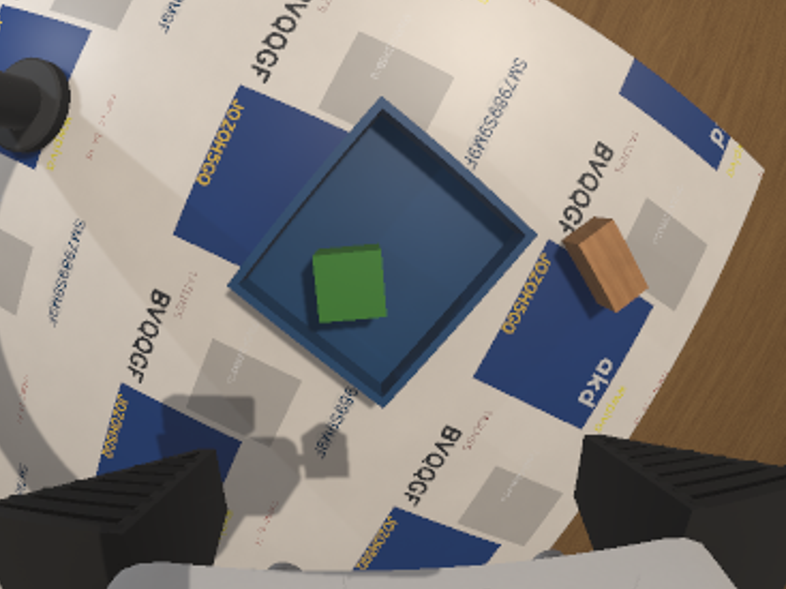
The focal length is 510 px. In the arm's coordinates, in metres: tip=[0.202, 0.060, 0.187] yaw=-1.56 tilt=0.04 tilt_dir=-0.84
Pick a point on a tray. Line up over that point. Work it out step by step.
Tray: pixel (416, 238)
Spot straight below the gripper: (374, 282)
Offset right in the image ≈ 0.036 m
Offset up in the image ≈ 0.027 m
Image right, in the arm's axes = (cos(yaw), sin(yaw)) = (cos(-1.56), sin(-1.56)) = (0.011, -1.000)
Image up, in the arm's axes = (-sin(yaw), cos(yaw)) = (1.000, 0.011)
Move = offset right × image right + offset up × image up = 0.036 × (0.011, -1.000) + 0.027 × (1.000, 0.011) = (0.027, -0.036) m
New position = tip + move = (0.202, 0.060) + (0.027, -0.036) = (0.229, 0.024) m
Distance to move = √(0.027² + (-0.036)²) = 0.045 m
Lined up before the move (within 0.02 m)? 0.045 ≥ 0.02, so no
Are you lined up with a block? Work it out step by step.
Block: pixel (350, 283)
Spot straight below the gripper: (374, 282)
Offset right in the image ≈ -0.018 m
Offset up in the image ≈ 0.000 m
Image right, in the arm's axes = (cos(yaw), sin(yaw)) = (cos(-1.56), sin(-1.56)) = (0.011, -1.000)
Image up, in the arm's axes = (-sin(yaw), cos(yaw)) = (1.000, 0.011)
Move = offset right × image right + offset up × image up = -0.018 × (0.011, -1.000) + 0.000 × (1.000, 0.011) = (0.000, 0.018) m
New position = tip + move = (0.202, 0.060) + (0.000, 0.018) = (0.202, 0.078) m
Distance to move = √(0.000² + 0.018²) = 0.018 m
Lined up (within 0.02 m)? 0.018 < 0.02, so yes
